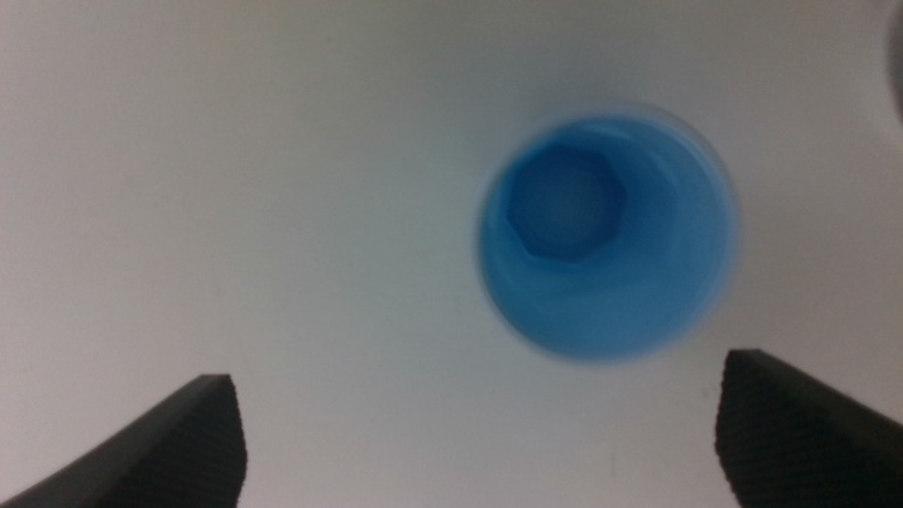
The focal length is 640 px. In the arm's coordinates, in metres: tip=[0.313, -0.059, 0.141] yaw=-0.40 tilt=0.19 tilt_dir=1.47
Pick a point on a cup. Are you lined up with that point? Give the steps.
Cup: at (610, 234)
Spot straight below the gripper: (484, 263)
Error right in the picture ≈ 0.048 m
Error up in the picture ≈ 0.009 m
Picture right, in the arm's axes = (cos(yaw), sin(yaw)) = (cos(-0.40), sin(-0.40)) = (0.921, -0.389)
Picture up, in the arm's axes = (-sin(yaw), cos(yaw)) = (0.389, 0.921)
Move = error right × picture right + error up × picture up = 0.048 × (0.921, -0.389) + 0.009 × (0.389, 0.921) = (0.048, -0.010) m
Target = tip + move = (0.313, -0.059) + (0.048, -0.010) = (0.361, -0.069) m
Distance to move = √(0.048² + (-0.010)²) = 0.049 m
Lined up (within 0.02 m)? 0.049 ≥ 0.02, so no
